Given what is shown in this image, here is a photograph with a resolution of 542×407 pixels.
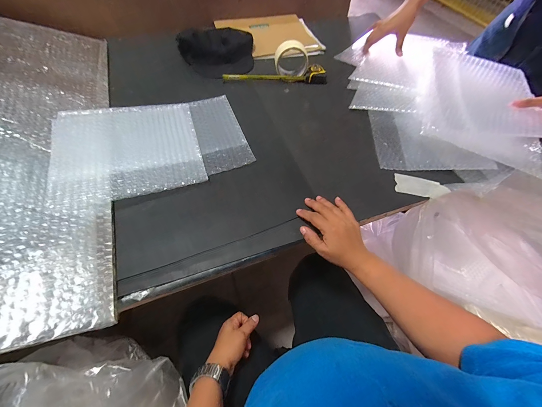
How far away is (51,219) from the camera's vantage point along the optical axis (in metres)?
0.378

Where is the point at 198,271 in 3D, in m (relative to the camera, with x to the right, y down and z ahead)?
(-0.117, 0.110, 0.389)

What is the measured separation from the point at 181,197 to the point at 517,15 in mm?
879

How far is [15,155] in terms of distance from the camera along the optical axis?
0.415 m

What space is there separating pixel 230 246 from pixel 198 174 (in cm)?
15.5

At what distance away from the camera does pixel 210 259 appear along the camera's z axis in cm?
40.2

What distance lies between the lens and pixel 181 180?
0.456 meters

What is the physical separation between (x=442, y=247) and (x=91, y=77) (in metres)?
1.189

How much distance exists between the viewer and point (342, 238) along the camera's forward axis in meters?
0.393

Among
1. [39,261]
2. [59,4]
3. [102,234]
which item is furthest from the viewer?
[59,4]

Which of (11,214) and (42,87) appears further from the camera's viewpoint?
(42,87)

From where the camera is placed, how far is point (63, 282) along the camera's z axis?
1.097 ft

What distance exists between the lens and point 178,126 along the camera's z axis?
52.2 centimetres

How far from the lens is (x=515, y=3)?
595 millimetres

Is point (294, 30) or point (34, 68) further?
point (294, 30)

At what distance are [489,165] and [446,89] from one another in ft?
0.583

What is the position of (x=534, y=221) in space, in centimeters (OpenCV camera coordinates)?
(66.6, 4.5, 61.2)

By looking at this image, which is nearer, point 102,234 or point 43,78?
point 102,234

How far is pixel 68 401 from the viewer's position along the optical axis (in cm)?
30.6

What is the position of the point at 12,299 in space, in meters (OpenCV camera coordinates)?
(-0.321, 0.119, 0.301)

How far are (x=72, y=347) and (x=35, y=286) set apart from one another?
0.449ft

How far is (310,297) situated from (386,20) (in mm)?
759

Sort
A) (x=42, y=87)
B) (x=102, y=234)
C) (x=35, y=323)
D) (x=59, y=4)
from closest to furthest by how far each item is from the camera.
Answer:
(x=35, y=323) < (x=102, y=234) < (x=42, y=87) < (x=59, y=4)
